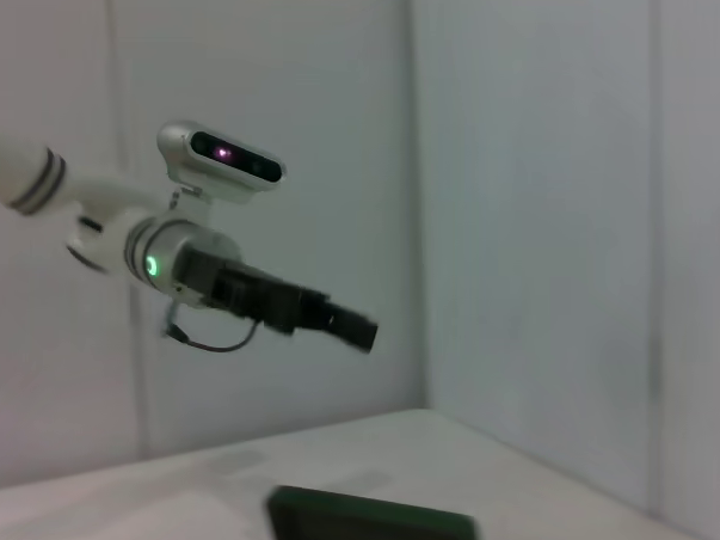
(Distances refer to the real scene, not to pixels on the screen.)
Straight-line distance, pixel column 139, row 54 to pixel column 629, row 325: 59.5 centimetres.
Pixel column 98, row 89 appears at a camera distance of 81.0 centimetres.
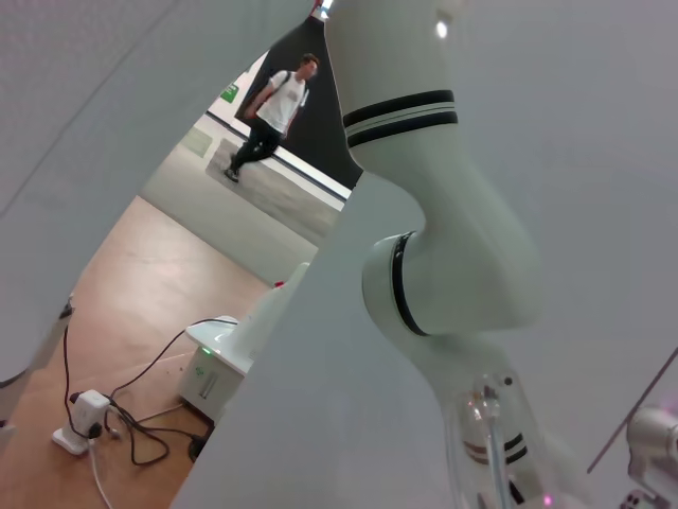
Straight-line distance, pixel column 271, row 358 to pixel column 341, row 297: 12.4 centimetres.
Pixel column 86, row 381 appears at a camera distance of 200.7 centimetres.
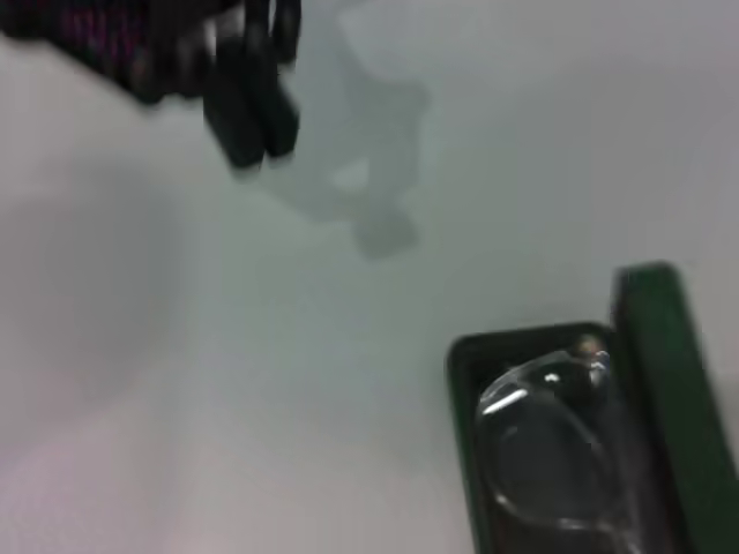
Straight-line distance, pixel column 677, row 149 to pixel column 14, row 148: 29.2 centimetres.
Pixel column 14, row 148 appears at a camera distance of 31.2 centimetres.
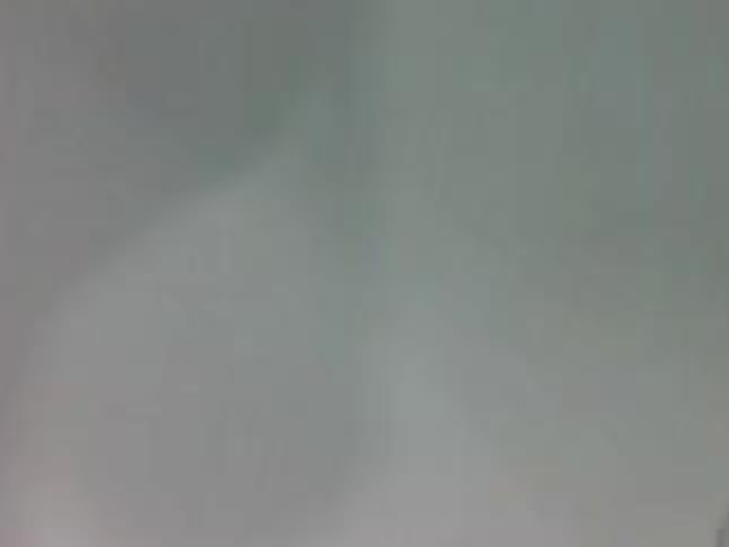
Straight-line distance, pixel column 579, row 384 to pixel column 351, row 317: 5.6 centimetres.
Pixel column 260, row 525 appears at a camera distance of 31.8 centimetres.
